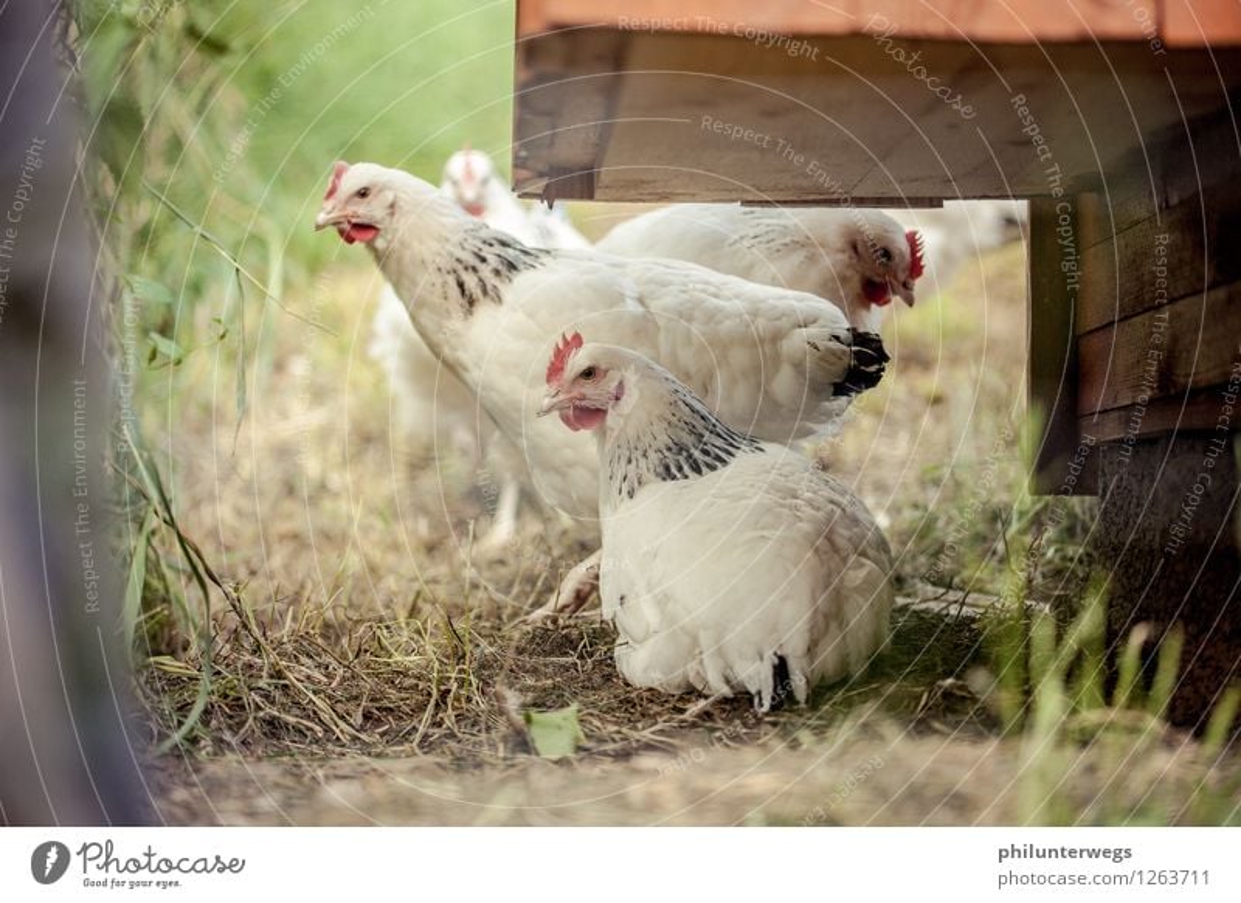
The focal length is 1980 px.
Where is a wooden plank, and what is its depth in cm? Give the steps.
Position in the image: (1054, 354)
Edges: (1047, 199), (1060, 494)
Size in pixels = √((1060 - 1047)² + (494 - 199)²) = 295 px
Physical size ≈ 22.8 cm
Depth = focal length · physical size / size in pixels = 1980 · 22.8 / 295 = 153.0 cm
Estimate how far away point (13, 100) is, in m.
1.289
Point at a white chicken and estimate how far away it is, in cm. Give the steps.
Position in the image: (608, 298)
Edges: (315, 224), (846, 401)
Size in pixels = √((846 - 315)² + (401 - 224)²) = 560 px
Physical size ≈ 40.2 cm
Depth = focal length · physical size / size in pixels = 1980 · 40.2 / 560 = 142.1 cm
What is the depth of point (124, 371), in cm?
134.8
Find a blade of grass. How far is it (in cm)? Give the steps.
Position in the image: (230, 258)
Edges: (143, 182), (335, 334)
Size in pixels = √((335 - 143)² + (334 - 182)²) = 245 px
Physical size ≈ 17.1 cm
Depth = focal length · physical size / size in pixels = 1980 · 17.1 / 245 = 138.2 cm
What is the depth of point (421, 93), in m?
1.566
